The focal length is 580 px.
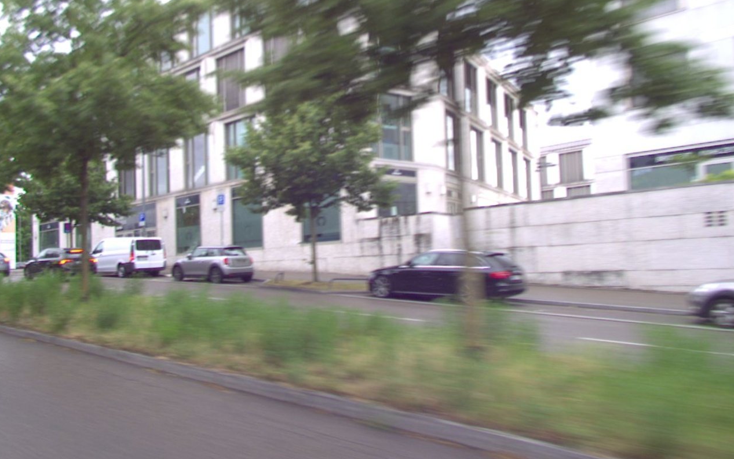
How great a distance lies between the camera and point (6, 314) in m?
10.5

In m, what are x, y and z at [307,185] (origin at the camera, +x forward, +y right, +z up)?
(19.79, -2.06, 1.45)

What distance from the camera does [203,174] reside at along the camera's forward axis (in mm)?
35948

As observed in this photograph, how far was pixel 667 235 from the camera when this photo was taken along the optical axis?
1908 centimetres

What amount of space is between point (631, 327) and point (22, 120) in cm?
1197

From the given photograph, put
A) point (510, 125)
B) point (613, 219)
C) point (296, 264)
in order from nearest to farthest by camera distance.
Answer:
point (613, 219) → point (296, 264) → point (510, 125)

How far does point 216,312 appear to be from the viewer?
337 inches

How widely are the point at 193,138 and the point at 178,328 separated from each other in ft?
13.9

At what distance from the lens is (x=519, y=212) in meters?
22.1

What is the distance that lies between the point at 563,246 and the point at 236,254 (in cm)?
1197

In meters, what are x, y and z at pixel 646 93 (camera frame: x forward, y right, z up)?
(5.74, 2.66, 1.26)

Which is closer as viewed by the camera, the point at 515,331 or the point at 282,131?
the point at 515,331

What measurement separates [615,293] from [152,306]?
13581 mm

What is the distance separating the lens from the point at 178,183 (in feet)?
118

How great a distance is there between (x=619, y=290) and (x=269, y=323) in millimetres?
15151

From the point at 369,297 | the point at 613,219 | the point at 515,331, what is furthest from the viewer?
the point at 613,219

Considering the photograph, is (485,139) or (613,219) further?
(485,139)

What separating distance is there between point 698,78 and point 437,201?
24.8 metres

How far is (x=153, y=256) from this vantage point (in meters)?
26.2

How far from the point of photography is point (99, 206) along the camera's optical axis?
3053 centimetres

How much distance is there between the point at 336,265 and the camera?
90.5 feet

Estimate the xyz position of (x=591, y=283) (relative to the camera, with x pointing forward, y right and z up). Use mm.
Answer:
(20435, 7727, -1820)

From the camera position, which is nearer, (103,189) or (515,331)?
(515,331)
